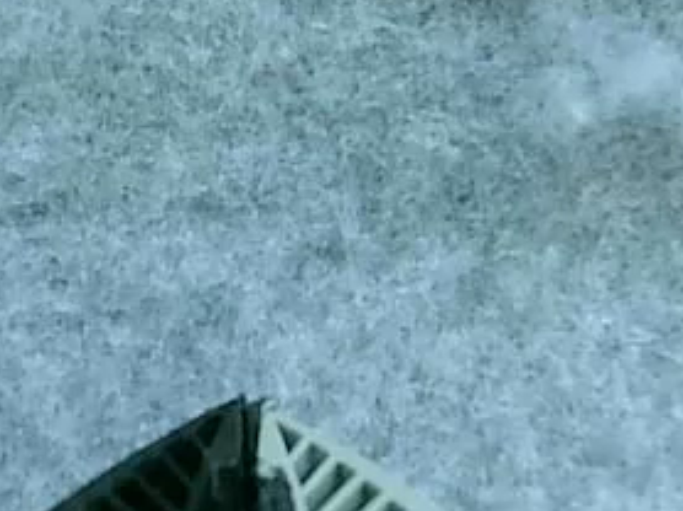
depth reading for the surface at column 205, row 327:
13 cm
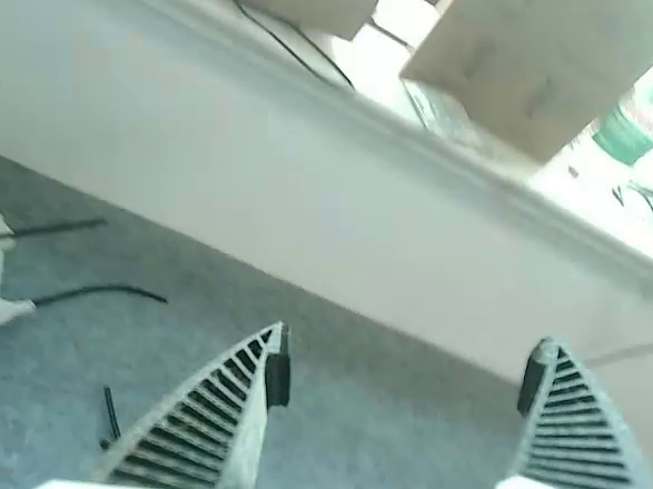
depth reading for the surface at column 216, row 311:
52 cm
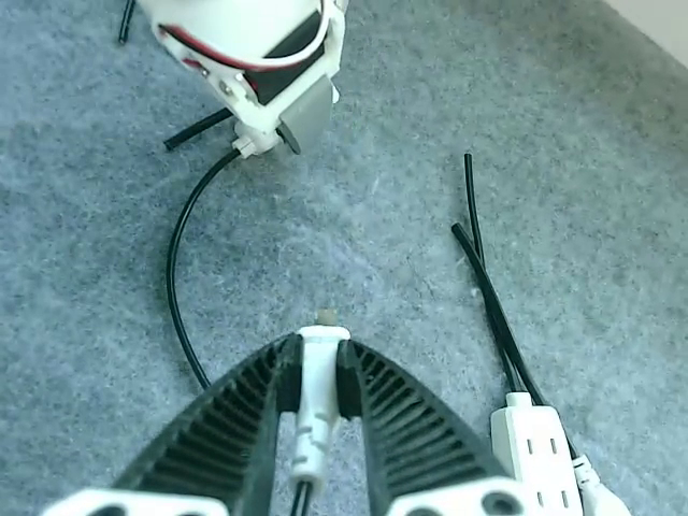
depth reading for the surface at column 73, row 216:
21 cm
